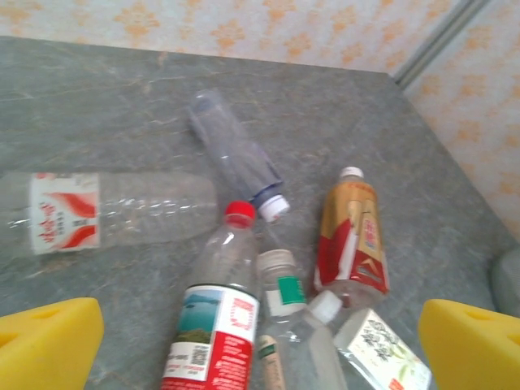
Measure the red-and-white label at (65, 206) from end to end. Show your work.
Real size ≈ 6.3 cm
Edge pixels: (65, 174), (65, 250)
Apparent size = 250 - 174 = 76 px
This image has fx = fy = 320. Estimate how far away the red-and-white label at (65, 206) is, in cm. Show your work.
Distance = focal length * real size / apparent size = 320 * 6.3 / 76 = 26.5 cm
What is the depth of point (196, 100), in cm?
40.1
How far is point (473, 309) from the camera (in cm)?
8.3
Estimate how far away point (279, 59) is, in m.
0.603
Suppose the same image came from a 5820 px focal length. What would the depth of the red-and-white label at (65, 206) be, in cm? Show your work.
Distance = focal length * real size / apparent size = 5820 * 6.3 / 76 = 482.4 cm
